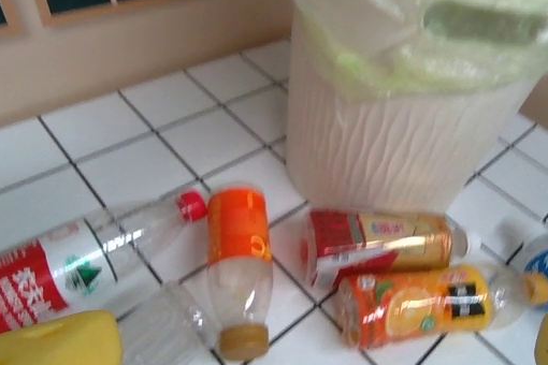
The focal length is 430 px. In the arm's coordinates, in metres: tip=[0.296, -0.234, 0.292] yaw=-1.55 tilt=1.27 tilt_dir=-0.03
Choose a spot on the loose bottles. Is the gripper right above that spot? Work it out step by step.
Loose bottles: at (443, 303)
Where the gripper would land: below the image
Offset right in the image ≈ 0.140 m
Offset up in the image ≈ 0.144 m
Image right, in the arm's axes = (cos(yaw), sin(yaw)) = (cos(-1.55), sin(-1.55)) = (0.021, -1.000)
Image up, in the arm's axes = (-sin(yaw), cos(yaw)) = (1.000, 0.021)
Move = offset right × image right + offset up × image up = 0.140 × (0.021, -1.000) + 0.144 × (1.000, 0.021) = (0.147, -0.137) m
New position = tip + move = (0.296, -0.234) + (0.147, -0.137) = (0.443, -0.371) m
Distance to move = √(0.147² + (-0.137)²) = 0.201 m
Lined up (within 0.02 m)? 0.201 ≥ 0.02, so no
